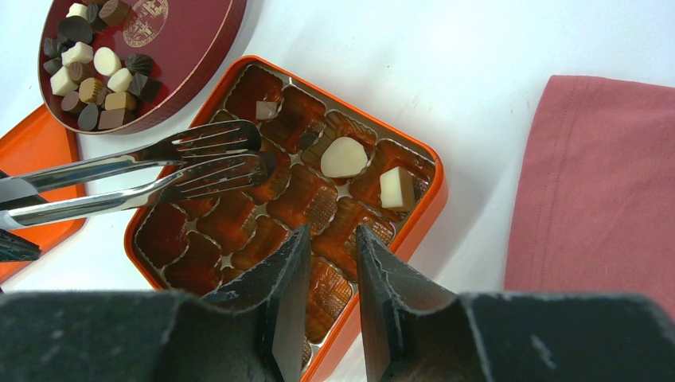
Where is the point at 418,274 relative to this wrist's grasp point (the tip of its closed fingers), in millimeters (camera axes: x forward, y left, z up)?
(-59, -23, -5)

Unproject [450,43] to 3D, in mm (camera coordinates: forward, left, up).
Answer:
(265, -89, 115)

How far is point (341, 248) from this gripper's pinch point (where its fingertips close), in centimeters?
10.4

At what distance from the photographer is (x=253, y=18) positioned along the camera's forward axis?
0.345 meters

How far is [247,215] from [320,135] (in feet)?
0.290

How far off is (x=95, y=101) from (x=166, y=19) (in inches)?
4.79

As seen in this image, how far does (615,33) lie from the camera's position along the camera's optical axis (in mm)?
225

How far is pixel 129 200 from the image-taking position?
0.667 ft

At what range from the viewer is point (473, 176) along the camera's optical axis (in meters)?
0.239

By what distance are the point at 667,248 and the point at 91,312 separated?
0.263 m

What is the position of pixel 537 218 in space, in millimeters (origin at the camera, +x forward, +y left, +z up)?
(217, -128, -17)

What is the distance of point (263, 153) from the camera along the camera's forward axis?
223 mm

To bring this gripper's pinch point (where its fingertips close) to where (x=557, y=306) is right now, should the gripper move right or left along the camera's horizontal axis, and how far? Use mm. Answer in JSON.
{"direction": "right", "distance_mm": 23}

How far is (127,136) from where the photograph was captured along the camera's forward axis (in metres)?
0.374

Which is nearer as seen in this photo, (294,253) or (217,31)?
(294,253)

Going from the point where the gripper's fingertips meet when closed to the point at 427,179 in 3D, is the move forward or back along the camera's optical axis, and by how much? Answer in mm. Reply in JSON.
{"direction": "forward", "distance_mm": 75}

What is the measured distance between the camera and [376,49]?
0.288 metres

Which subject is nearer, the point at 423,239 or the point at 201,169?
the point at 201,169

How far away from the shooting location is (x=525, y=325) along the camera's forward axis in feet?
0.105

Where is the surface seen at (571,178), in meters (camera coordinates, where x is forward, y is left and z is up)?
(0.215, -0.148, 0.009)

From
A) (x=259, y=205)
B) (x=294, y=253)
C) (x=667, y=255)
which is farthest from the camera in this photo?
(x=259, y=205)

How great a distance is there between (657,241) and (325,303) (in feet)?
0.666

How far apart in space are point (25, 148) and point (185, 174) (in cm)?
37.4

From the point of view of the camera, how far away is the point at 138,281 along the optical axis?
32.7 centimetres

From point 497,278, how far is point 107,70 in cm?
44.0

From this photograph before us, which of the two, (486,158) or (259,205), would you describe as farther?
(259,205)

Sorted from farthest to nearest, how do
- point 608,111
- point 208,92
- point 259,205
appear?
point 208,92, point 259,205, point 608,111
